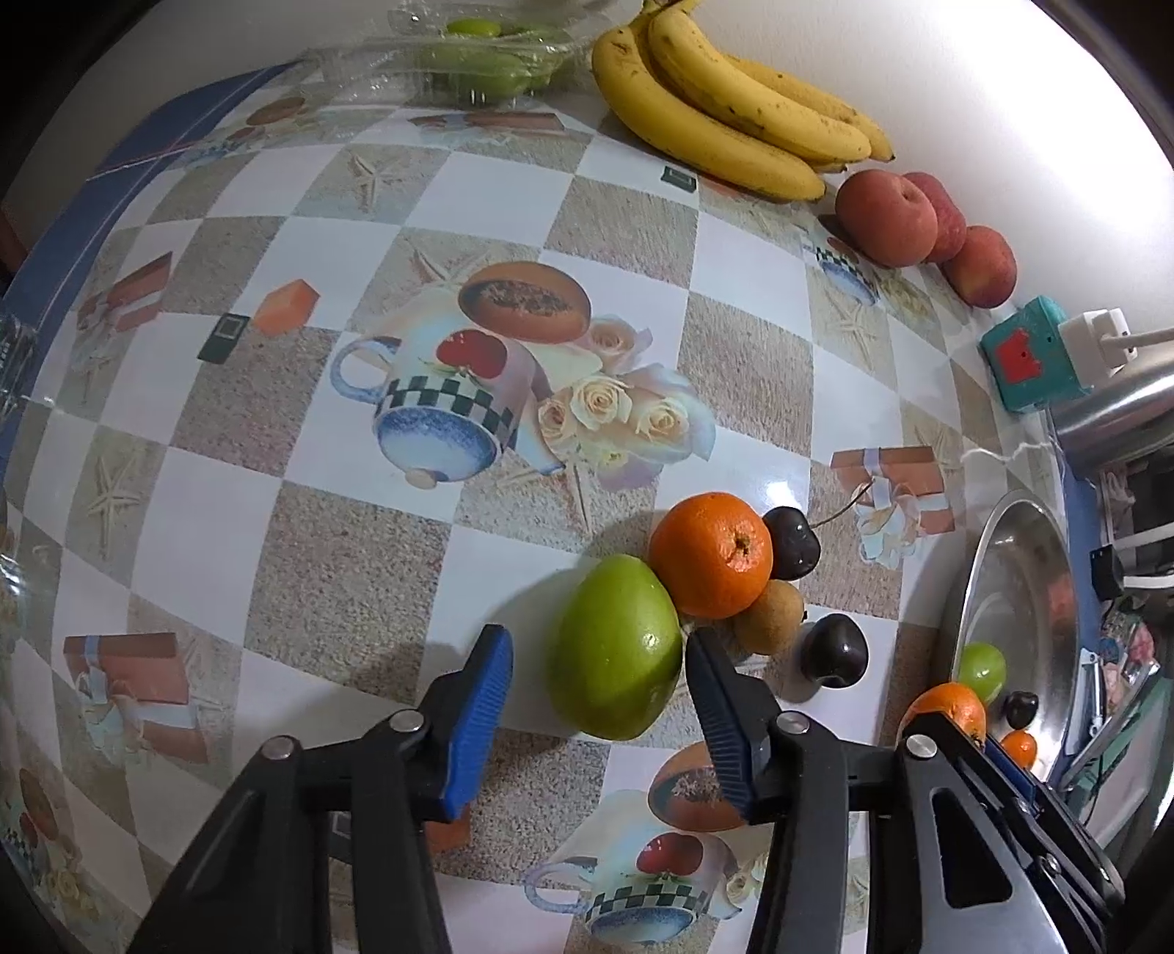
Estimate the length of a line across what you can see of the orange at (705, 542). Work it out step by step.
Real span ≈ 3.8 cm
Edges: (680, 502), (747, 607)
Apparent span = sqrt((747 - 680)^2 + (607 - 502)^2) = 125 px
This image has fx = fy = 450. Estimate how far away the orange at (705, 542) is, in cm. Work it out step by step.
Distance = focal length * real span / apparent span = 450 * 3.8 / 125 = 13.7 cm
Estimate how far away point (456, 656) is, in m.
0.136
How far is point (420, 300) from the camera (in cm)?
15.6
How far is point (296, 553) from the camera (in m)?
0.129
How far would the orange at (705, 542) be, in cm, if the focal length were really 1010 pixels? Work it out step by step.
Distance = focal length * real span / apparent span = 1010 * 3.8 / 125 = 30.7 cm
